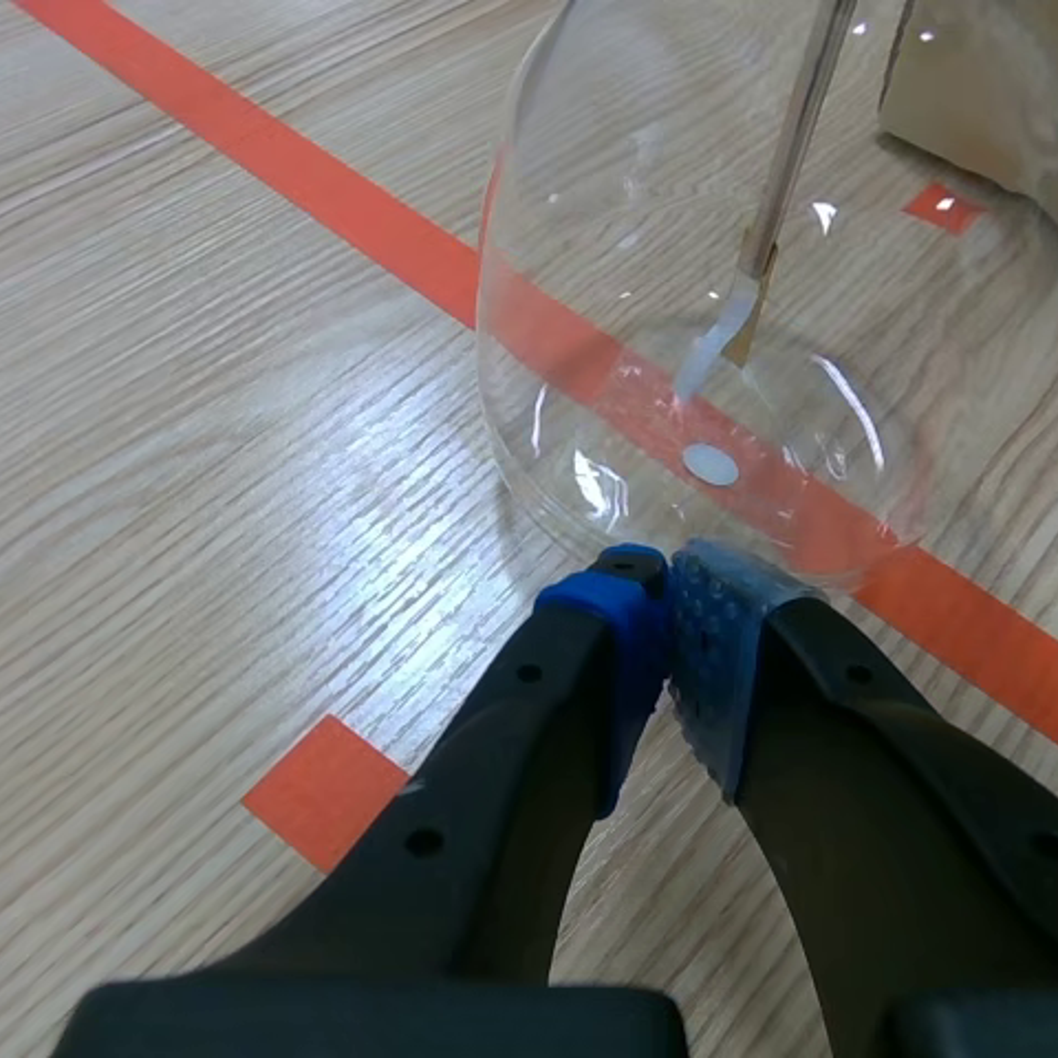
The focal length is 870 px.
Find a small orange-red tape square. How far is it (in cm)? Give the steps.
Position in the image: (327, 792)
Edge pixels: (283, 838), (366, 741)
Size in pixels = √((366 − 283)² + (838 − 741)²) = 128 px
Actual size ≈ 2.0 cm
Distance from the camera = focal length × actual size / size in pixels = 870 × 2.0 / 128 = 13.6 cm
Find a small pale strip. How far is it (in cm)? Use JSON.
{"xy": [713, 347], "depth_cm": 20.1}
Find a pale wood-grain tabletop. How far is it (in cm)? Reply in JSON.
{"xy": [153, 422], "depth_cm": 18.2}
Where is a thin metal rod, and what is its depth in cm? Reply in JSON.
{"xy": [814, 100], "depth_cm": 12.1}
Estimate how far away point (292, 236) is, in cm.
21.5
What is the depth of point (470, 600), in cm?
16.5
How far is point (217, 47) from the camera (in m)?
0.256
